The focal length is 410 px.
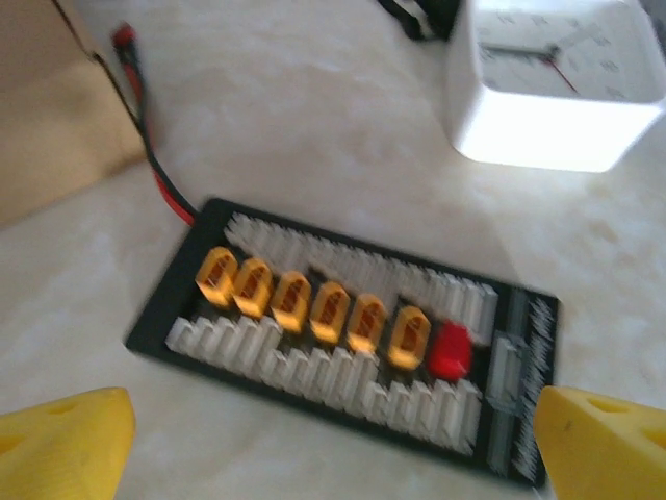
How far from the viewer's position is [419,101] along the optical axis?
222 mm

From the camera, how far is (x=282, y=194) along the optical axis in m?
0.191

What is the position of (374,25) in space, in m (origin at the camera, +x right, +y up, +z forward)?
(0.025, 0.142, 0.253)

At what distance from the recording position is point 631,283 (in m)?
0.172

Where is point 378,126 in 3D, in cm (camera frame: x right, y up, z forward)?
(2.3, 6.6, 21.3)

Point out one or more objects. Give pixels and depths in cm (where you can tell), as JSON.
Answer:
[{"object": "white square clock", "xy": [546, 88], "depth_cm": 18.6}, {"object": "red-and-black wire", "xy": [151, 160]}]

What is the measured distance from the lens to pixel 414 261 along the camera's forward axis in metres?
0.154

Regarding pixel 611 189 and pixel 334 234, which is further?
pixel 611 189

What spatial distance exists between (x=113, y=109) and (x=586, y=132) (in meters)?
0.206

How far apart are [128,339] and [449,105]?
0.617 ft

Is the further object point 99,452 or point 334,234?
point 334,234

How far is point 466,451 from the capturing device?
0.408ft

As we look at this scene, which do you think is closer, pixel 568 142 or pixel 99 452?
pixel 99 452

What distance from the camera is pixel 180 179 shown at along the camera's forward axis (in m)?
0.194

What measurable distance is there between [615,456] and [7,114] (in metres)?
0.210

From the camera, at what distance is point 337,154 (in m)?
0.203

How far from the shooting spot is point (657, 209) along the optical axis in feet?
0.626

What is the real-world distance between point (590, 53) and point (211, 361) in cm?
21.5
